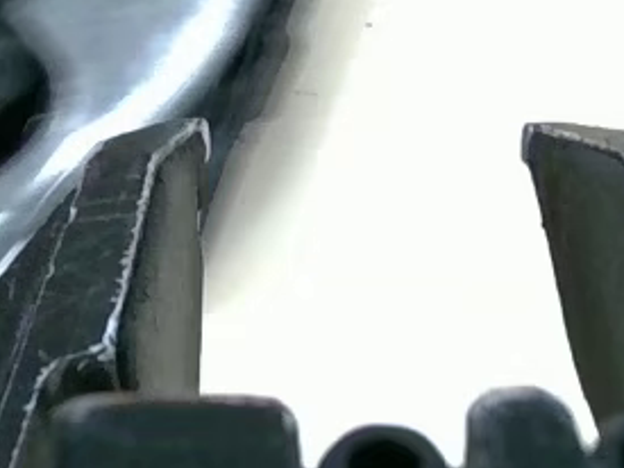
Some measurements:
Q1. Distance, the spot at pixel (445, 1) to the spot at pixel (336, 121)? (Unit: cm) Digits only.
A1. 3.4

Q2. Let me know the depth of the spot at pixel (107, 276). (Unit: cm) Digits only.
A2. 6.7

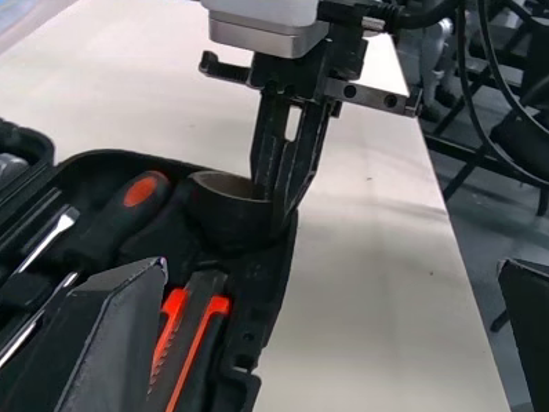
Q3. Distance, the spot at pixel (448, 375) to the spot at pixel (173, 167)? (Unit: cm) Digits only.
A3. 18.6

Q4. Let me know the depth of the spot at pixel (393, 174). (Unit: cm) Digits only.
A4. 40.1

